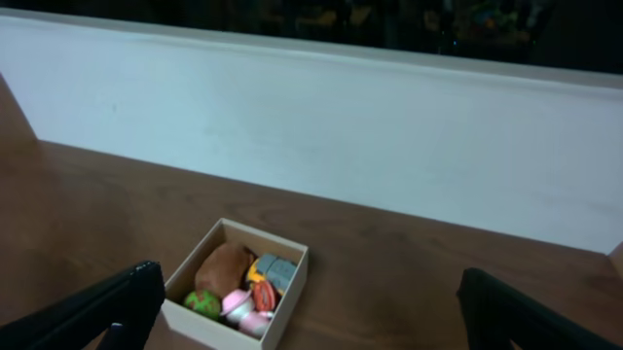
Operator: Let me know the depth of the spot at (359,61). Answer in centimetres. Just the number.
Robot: 61
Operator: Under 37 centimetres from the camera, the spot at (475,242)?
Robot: No.
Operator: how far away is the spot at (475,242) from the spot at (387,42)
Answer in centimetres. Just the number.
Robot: 106
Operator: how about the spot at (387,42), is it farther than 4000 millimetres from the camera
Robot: No.
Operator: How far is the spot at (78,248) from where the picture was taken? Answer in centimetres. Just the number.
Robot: 68
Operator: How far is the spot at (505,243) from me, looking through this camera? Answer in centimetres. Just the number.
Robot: 73
